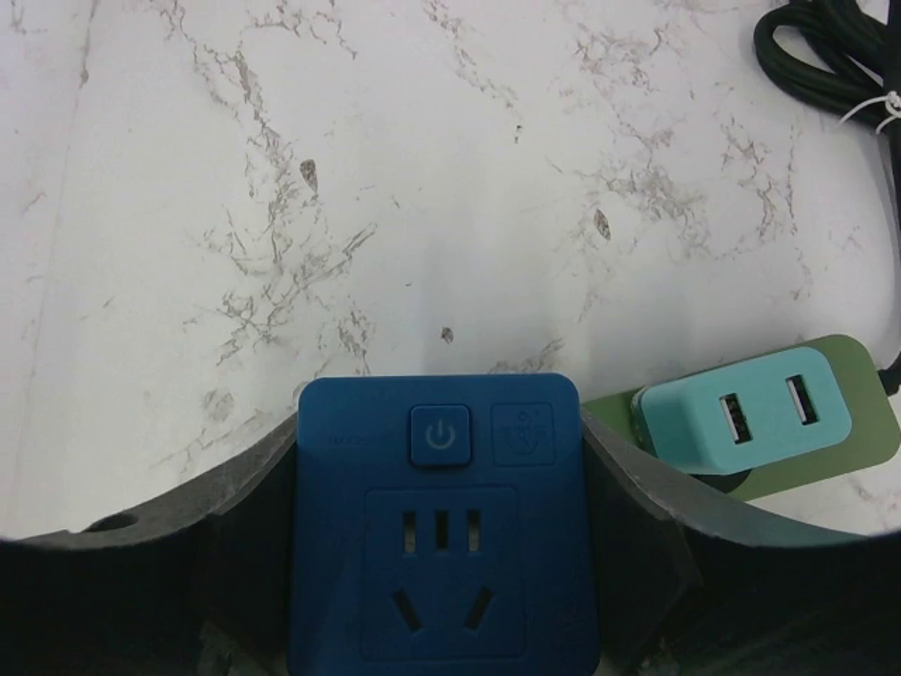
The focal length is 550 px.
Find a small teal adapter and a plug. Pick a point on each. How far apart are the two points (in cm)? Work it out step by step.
Small teal adapter: pixel (708, 440), depth ~ 16.4 cm
Plug: pixel (442, 545), depth ~ 10.5 cm
Difference in the image plane ~ 8.0 cm
Depth difference = 16.4 - 10.5 = 5.9 cm
Total distance = sqrt(difference in the image plane**2 + depth difference**2) = sqrt(8.0**2 + 5.9**2) = 9.9 cm
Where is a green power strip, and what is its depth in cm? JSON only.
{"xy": [870, 444], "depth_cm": 18.9}
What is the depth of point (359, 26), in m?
0.26
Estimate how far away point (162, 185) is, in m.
0.24
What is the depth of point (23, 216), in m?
0.24
